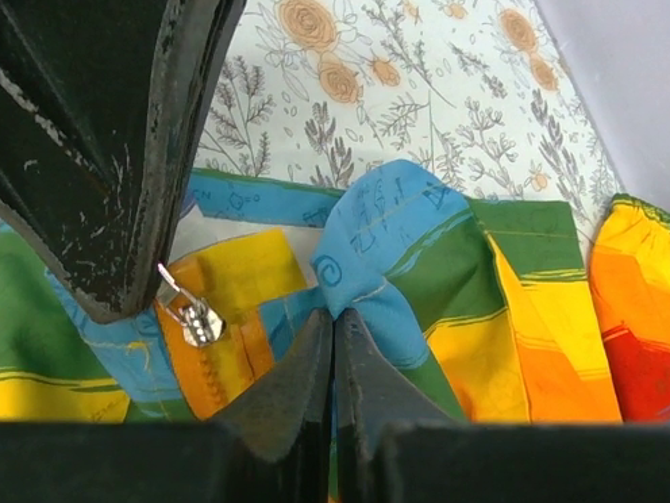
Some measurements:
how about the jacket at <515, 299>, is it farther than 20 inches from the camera no
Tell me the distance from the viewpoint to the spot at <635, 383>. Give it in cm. approximately 36.0 centimetres
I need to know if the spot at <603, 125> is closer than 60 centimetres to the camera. yes
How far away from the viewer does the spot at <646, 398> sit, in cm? approximately 35.8 centimetres
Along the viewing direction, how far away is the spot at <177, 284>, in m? approximately 0.141 metres
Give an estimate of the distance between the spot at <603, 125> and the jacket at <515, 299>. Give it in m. approximately 0.262 metres
